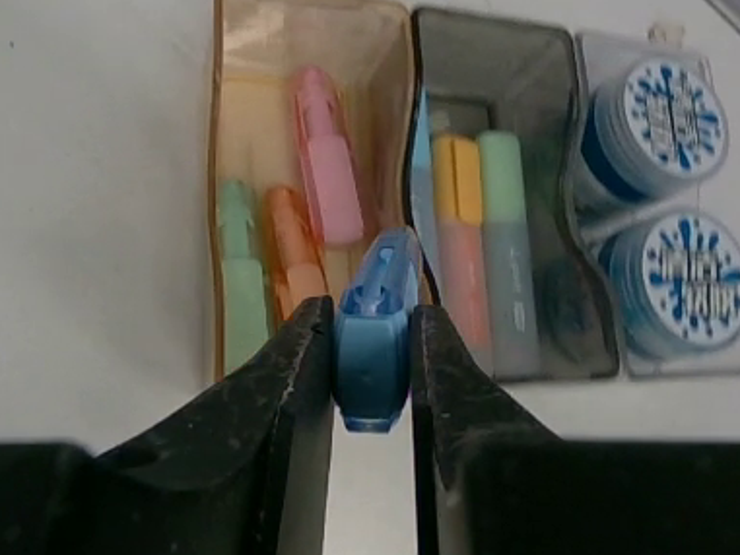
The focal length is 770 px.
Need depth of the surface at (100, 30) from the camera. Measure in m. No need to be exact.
0.33 meters

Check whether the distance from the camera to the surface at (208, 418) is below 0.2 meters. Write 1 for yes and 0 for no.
1

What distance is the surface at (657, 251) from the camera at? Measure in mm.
315 millimeters

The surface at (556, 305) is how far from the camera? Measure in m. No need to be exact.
0.35 meters

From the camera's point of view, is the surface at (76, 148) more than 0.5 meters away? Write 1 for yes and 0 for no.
0

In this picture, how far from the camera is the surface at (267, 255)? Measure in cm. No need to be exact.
33 centimeters

